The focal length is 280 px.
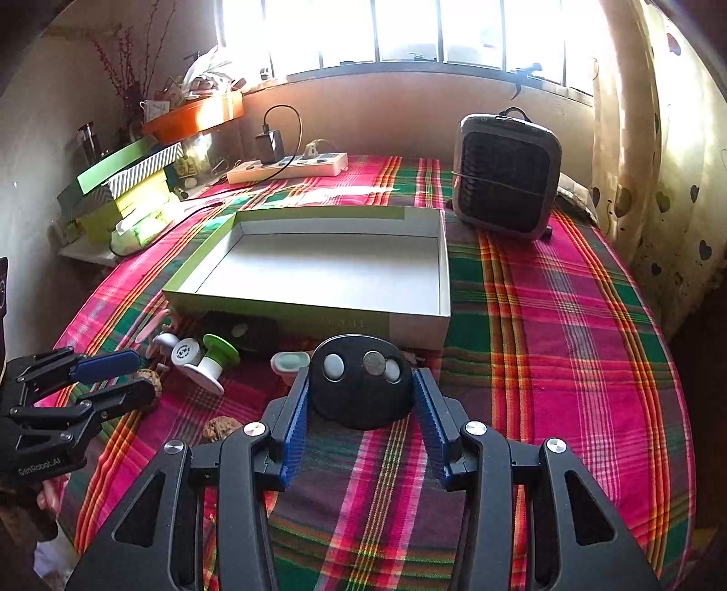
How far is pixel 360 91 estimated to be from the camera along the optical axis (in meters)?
0.497

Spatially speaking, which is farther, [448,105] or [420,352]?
[448,105]

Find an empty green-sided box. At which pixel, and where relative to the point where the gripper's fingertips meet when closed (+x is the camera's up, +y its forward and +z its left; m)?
(317, 272), offset (0.067, 0.129, 0.042)

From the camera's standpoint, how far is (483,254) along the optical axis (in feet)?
0.867

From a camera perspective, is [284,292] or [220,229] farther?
[220,229]

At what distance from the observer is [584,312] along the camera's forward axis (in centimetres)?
19.7

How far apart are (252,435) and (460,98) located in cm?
64.7

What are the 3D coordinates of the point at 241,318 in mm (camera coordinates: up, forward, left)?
(-10, 196, 89)

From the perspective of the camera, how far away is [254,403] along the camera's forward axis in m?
0.170

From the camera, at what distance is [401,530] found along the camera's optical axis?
0.109m

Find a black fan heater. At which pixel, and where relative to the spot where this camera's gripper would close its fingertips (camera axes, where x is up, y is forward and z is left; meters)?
(504, 177), offset (0.166, 0.107, -0.143)

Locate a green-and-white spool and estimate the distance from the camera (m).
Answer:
[213,363], 0.167 m

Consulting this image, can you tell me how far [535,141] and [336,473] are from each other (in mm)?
315

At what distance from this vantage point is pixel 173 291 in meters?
0.202

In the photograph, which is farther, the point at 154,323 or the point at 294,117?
the point at 294,117

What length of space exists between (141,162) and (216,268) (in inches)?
14.35

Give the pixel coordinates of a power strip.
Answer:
(291, 166)

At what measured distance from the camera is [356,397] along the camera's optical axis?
107 mm

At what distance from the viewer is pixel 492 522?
0.042 meters

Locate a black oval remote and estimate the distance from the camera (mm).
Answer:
[361, 387], 107 mm

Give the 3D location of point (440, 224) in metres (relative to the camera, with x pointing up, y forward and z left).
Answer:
(0.077, 0.252, -0.076)

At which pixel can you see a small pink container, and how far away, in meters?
[289, 363], 0.165 meters
